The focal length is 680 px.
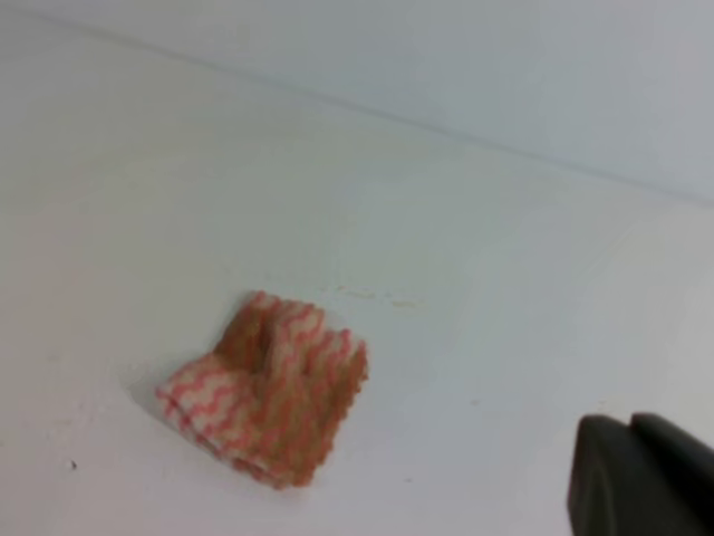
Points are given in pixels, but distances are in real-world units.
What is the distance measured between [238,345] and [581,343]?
0.714 feet

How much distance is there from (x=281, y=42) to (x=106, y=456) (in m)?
0.392

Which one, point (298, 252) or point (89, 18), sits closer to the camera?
point (298, 252)

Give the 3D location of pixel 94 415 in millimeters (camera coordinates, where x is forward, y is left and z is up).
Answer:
(362, 133, -68)

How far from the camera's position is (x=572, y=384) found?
41.3cm

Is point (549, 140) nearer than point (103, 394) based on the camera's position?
No

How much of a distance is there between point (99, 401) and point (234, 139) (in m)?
0.258

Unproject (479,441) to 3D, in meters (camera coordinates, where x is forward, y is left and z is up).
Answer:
(0.378, -0.075, -0.085)

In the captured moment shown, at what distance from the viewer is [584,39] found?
50.4 centimetres

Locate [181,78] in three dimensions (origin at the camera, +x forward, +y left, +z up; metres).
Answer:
(0.602, 0.144, 0.184)

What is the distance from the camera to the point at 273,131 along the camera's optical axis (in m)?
0.562

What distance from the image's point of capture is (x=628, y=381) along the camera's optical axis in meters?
0.419

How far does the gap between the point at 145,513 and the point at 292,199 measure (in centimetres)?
25.3

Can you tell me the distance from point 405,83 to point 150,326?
1.013 feet

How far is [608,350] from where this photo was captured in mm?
435

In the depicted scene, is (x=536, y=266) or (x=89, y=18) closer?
(x=536, y=266)

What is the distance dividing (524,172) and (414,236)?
0.440ft

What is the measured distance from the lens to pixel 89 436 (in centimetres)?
35.4

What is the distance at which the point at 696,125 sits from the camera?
0.514m

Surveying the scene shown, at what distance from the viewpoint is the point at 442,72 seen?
1.834ft

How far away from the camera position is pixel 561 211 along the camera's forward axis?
53.0 cm
